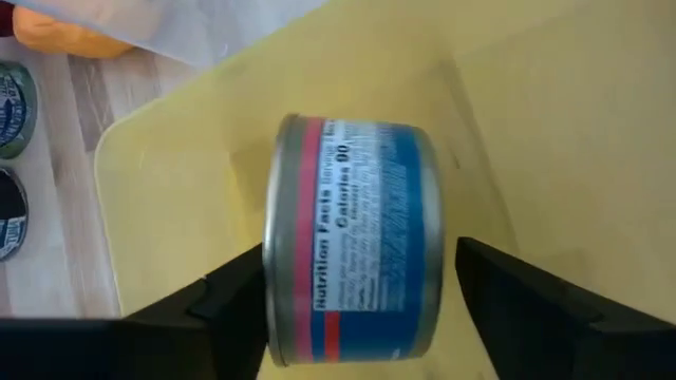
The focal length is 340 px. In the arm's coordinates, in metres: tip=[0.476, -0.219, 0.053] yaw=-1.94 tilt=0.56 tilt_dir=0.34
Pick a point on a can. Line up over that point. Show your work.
Can: at (354, 248)
Where the gripper would land: (371, 250)
Gap right in the picture ≈ 0.005 m (measured parallel to the ground, though from here the point appears left of the landing spot)
Gap up in the picture ≈ 0.004 m
Picture right, in the arm's axes = (cos(yaw), sin(yaw)) = (cos(-1.94), sin(-1.94)) = (-0.361, -0.933)
Picture up, in the arm's axes = (-sin(yaw), cos(yaw)) = (0.933, -0.361)
Move = gap right × picture right + gap up × picture up = 0.005 × (-0.361, -0.933) + 0.004 × (0.933, -0.361) = (0.002, -0.006) m
Goal = tip + move = (0.476, -0.219) + (0.002, -0.006) = (0.478, -0.225) m
Length of the move = √(0.002² + (-0.006)²) = 0.006 m
Lined up to begin with (within 0.02 m)? 0.006 < 0.02, so yes
